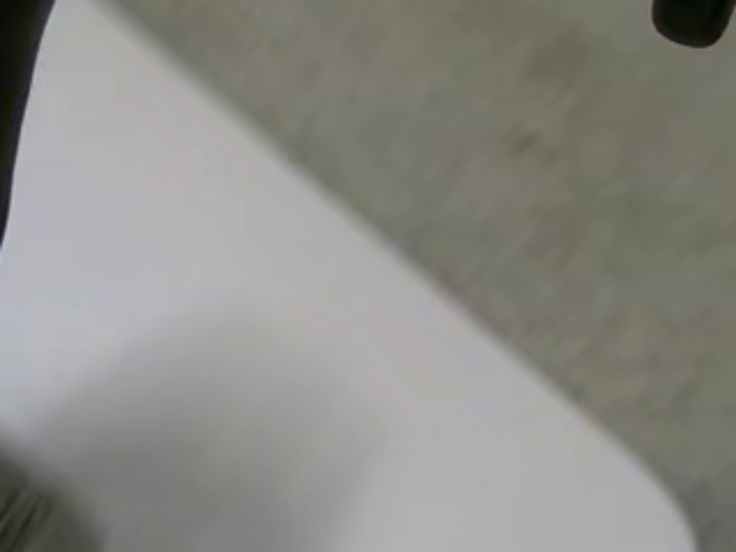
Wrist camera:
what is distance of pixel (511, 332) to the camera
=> About 22.7 inches.
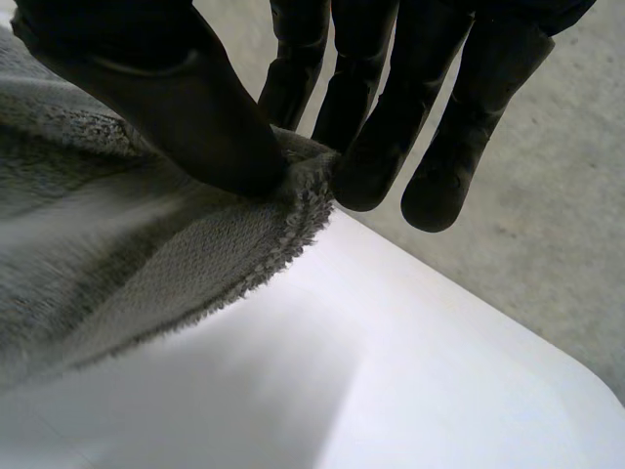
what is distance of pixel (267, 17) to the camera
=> About 25.2 inches.
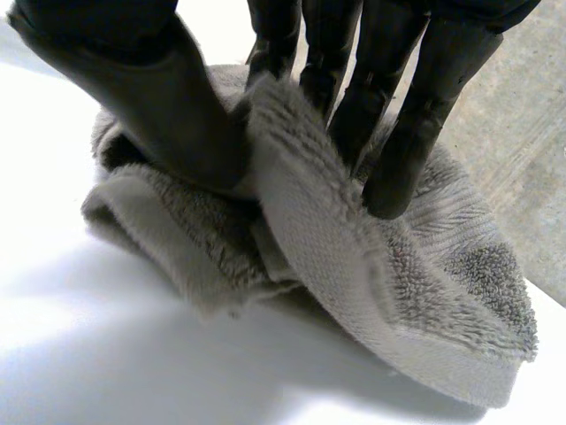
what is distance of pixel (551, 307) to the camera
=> About 15.7 inches.
